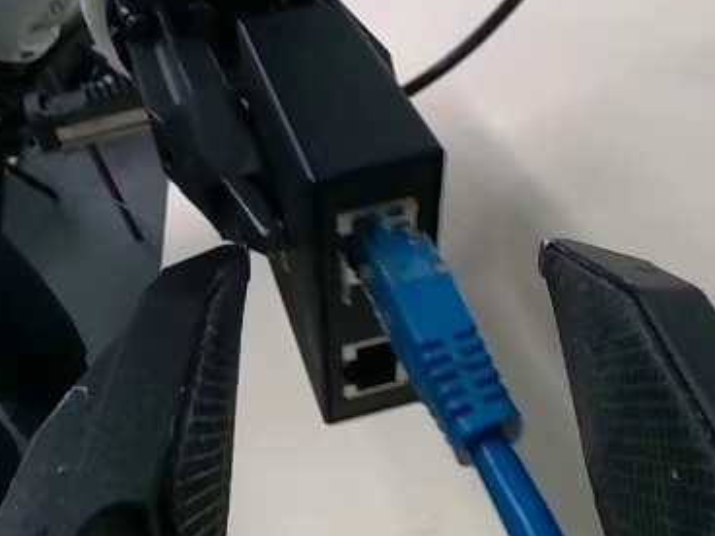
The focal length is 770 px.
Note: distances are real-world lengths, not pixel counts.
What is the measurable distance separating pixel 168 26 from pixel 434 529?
13.9cm

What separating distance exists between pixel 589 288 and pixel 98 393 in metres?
0.056

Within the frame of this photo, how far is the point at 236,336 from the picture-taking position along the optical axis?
10.5 centimetres

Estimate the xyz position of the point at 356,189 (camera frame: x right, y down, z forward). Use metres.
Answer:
(0.000, -0.011, 0.103)

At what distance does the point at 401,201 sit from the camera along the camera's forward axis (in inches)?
4.20

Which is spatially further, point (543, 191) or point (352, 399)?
point (543, 191)

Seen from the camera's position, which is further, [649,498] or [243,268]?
[243,268]

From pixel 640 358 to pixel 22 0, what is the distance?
0.722 ft

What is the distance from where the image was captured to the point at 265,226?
4.52 inches

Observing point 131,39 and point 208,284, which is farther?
point 131,39

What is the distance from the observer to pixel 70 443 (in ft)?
0.210

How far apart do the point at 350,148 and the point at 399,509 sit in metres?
0.132

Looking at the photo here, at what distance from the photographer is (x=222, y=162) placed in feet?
0.394

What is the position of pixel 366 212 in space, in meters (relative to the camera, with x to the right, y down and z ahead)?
(0.001, -0.008, 0.105)

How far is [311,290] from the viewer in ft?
0.375

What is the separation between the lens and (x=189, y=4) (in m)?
0.139

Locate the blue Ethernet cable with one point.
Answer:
(438,335)

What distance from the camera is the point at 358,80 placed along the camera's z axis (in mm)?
116
